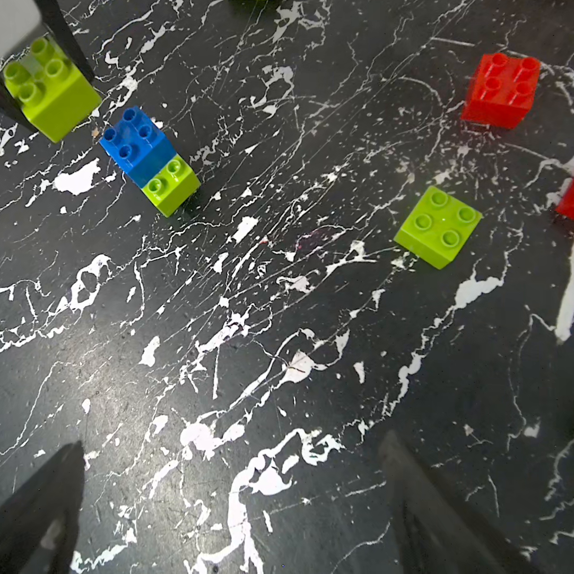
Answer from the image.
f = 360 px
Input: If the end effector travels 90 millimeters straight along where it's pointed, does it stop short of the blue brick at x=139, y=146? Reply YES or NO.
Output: YES
